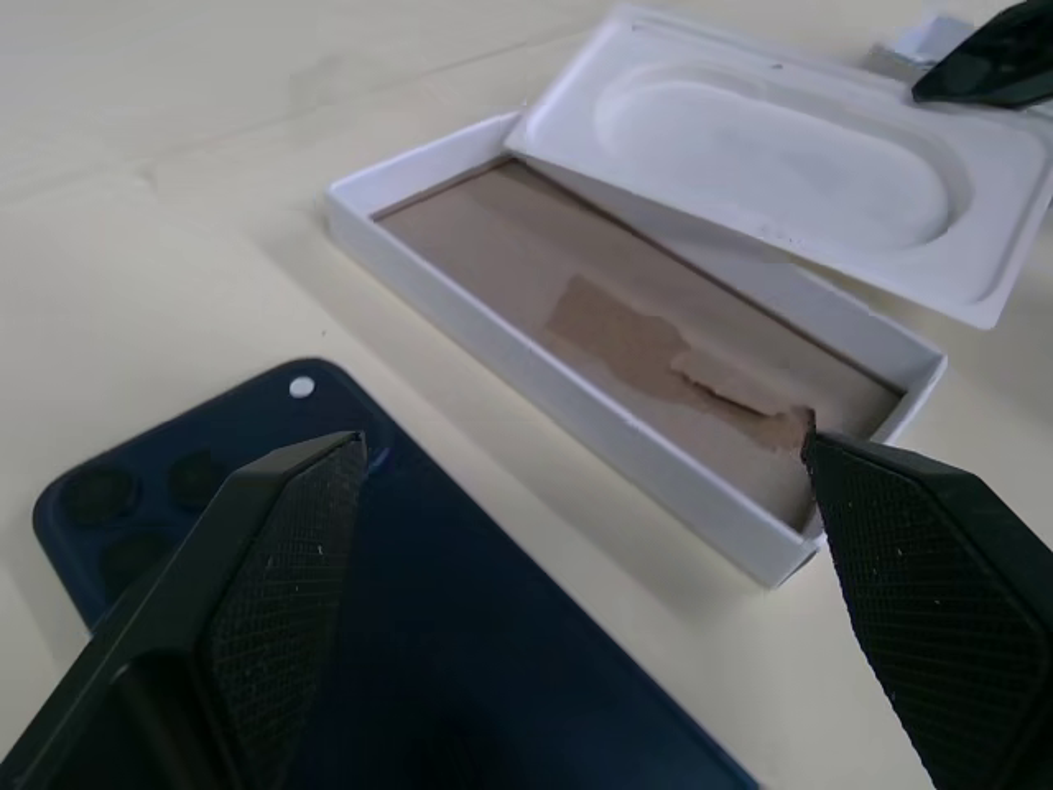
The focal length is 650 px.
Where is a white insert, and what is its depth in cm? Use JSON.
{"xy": [795, 152], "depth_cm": 22.4}
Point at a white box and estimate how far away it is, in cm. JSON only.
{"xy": [769, 550], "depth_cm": 14.7}
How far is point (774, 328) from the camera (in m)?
0.212
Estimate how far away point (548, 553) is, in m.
0.154
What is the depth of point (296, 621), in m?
0.073
